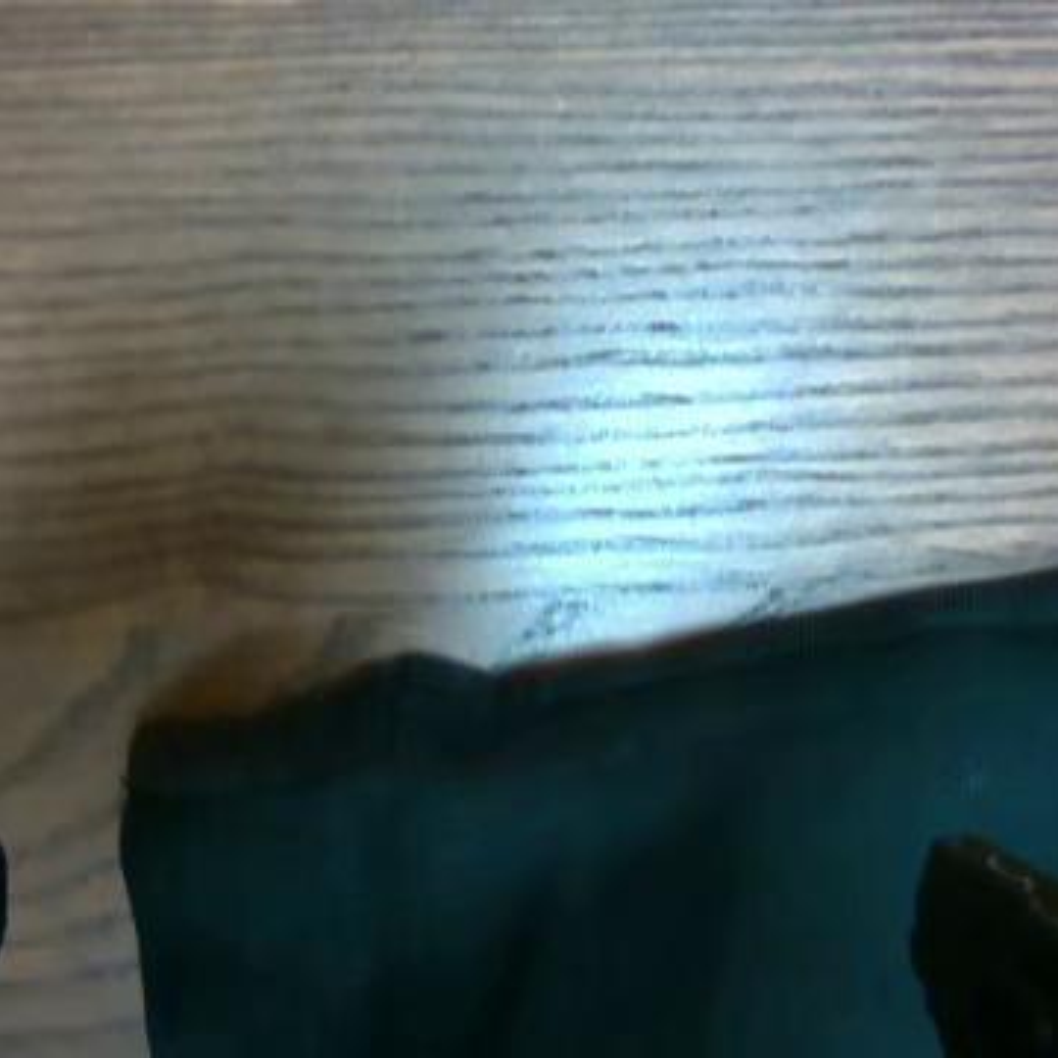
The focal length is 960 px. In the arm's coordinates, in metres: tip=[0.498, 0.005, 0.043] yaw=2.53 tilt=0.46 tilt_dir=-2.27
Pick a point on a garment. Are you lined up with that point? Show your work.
Garment: at (559, 856)
Spot straight below the gripper: (447, 754)
Error right in the image ≈ 0.017 m
Error up in the image ≈ -0.015 m
Image right, in the arm's axes = (cos(yaw), sin(yaw)) = (cos(2.53), sin(2.53)) = (-0.819, 0.574)
Image up, in the arm's axes = (-sin(yaw), cos(yaw)) = (-0.574, -0.819)
Move = error right × image right + error up × image up = 0.017 × (-0.819, 0.574) + (-0.015) × (-0.574, -0.819) = (-0.005, 0.022) m
New position = tip + move = (0.498, 0.005) + (-0.005, 0.022) = (0.493, 0.027) m
Length of the move = √((-0.005)² + 0.022²) = 0.023 m
Lined up (within 0.02 m)? 0.023 ≥ 0.02, so no
